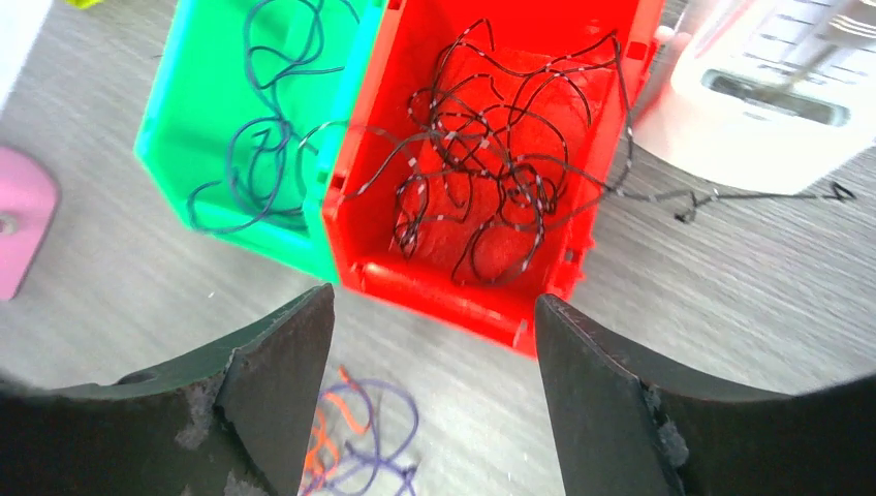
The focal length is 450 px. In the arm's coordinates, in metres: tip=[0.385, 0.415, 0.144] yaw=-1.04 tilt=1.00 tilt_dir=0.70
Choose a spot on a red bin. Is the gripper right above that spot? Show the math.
Red bin: at (444, 289)
Spot straight below the gripper: (477, 297)
Offset right in the picture ≈ -0.016 m
Offset up in the picture ≈ 0.004 m
Picture right, in the arm's axes = (cos(yaw), sin(yaw)) = (cos(-1.04), sin(-1.04)) = (0.506, -0.862)
Picture up, in the arm's axes = (-sin(yaw), cos(yaw)) = (0.862, 0.506)
Move = offset right * picture right + offset up * picture up = -0.016 * (0.506, -0.862) + 0.004 * (0.862, 0.506) = (-0.005, 0.016) m
New position = tip + move = (0.385, 0.415) + (-0.005, 0.016) = (0.380, 0.431) m
Distance to move = sqrt((-0.005)^2 + 0.016^2) = 0.017 m
Lined up (within 0.02 m)? 0.017 < 0.02, so yes
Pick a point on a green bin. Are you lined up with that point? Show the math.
Green bin: at (201, 103)
Spot straight below the gripper: (477, 297)
Offset right in the picture ≈ -0.163 m
Offset up in the picture ≈ 0.114 m
Picture right, in the arm's axes = (cos(yaw), sin(yaw)) = (cos(-1.04), sin(-1.04)) = (0.506, -0.862)
Picture up, in the arm's axes = (-sin(yaw), cos(yaw)) = (0.862, 0.506)
Move = offset right * picture right + offset up * picture up = -0.163 * (0.506, -0.862) + 0.114 * (0.862, 0.506) = (0.016, 0.198) m
New position = tip + move = (0.385, 0.415) + (0.016, 0.198) = (0.401, 0.613) m
Distance to move = sqrt(0.016^2 + 0.198^2) = 0.199 m
Lined up (within 0.02 m)? 0.199 >= 0.02, so no
